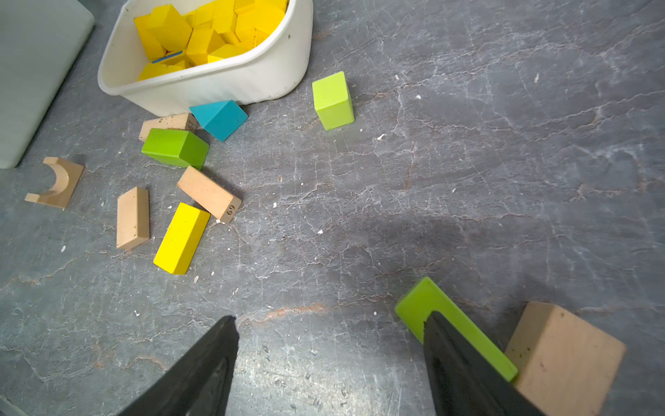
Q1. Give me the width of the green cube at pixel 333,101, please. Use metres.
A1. That'd be about 0.03 metres.

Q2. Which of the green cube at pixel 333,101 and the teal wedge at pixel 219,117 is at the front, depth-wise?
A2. The green cube sits closer.

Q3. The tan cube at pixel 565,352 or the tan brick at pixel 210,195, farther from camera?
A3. Looks like the tan brick.

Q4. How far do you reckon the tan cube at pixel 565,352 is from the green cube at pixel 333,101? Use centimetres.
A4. Straight line: 20 centimetres.

